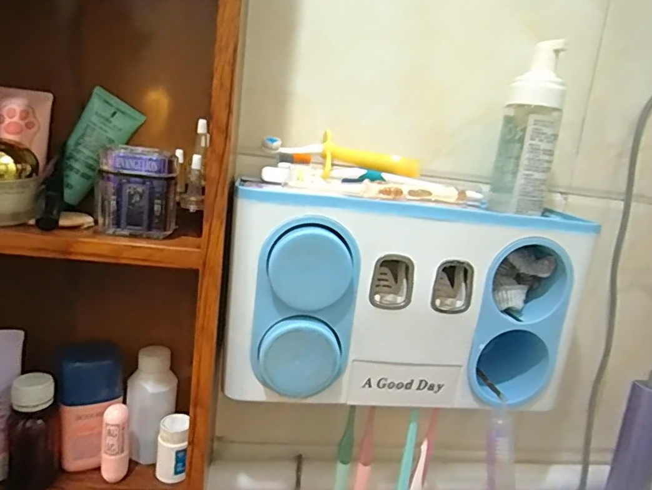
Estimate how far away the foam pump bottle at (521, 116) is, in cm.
42.8
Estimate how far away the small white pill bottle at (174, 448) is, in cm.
43.9
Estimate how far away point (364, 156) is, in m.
0.42
